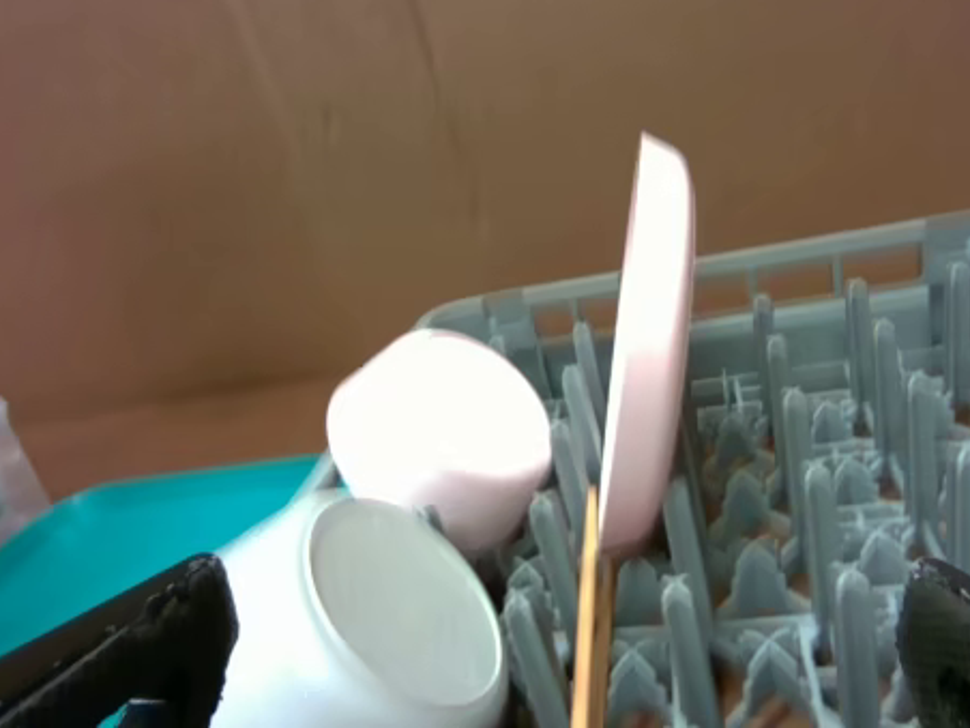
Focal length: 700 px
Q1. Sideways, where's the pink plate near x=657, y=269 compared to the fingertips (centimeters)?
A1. 3.1 cm to the right.

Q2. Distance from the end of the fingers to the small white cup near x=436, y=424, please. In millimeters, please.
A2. 243 mm.

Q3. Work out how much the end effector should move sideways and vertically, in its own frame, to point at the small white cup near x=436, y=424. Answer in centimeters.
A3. 6.1 cm to the left and 10.3 cm down.

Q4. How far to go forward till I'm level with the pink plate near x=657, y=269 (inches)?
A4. 6.1 in.

